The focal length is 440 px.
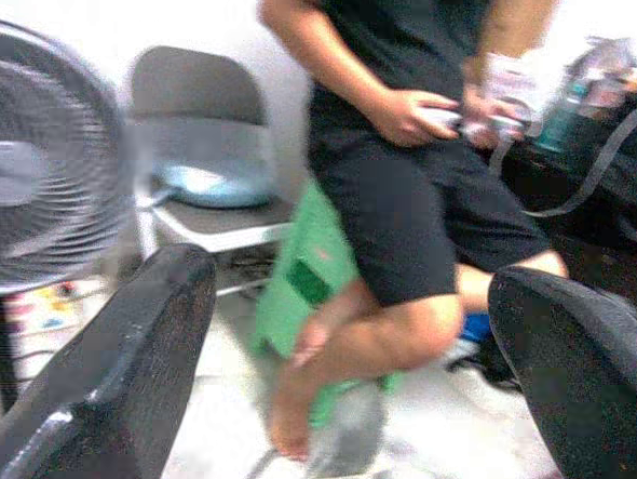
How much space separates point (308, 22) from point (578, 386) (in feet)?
2.657

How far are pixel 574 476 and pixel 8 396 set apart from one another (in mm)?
793

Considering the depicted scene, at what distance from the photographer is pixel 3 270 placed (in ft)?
1.613

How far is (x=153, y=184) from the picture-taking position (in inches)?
42.76

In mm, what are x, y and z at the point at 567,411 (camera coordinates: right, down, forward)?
(43, 30, 75)

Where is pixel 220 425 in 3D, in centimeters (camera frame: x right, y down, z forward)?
(-21.9, 41.8, 99.1)

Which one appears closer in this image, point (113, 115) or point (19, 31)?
point (19, 31)

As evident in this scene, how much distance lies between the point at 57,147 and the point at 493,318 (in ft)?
1.738

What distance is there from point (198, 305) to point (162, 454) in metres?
0.027

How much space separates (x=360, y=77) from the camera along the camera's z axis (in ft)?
2.544

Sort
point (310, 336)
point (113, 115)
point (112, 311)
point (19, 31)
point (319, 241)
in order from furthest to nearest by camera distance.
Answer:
point (319, 241) → point (310, 336) → point (113, 115) → point (19, 31) → point (112, 311)

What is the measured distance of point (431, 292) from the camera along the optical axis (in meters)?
0.689

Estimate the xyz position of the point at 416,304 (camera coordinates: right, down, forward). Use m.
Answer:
(0.152, 0.101, 0.684)

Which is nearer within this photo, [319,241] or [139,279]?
[139,279]

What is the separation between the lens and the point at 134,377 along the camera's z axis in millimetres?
61

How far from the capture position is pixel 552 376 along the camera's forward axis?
79 millimetres

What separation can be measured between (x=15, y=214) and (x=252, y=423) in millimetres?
718

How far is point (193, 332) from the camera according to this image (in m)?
0.087

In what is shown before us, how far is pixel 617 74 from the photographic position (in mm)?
1184

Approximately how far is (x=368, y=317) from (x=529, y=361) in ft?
2.227

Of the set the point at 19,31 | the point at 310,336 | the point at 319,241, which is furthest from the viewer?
the point at 319,241

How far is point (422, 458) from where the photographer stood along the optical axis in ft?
3.457
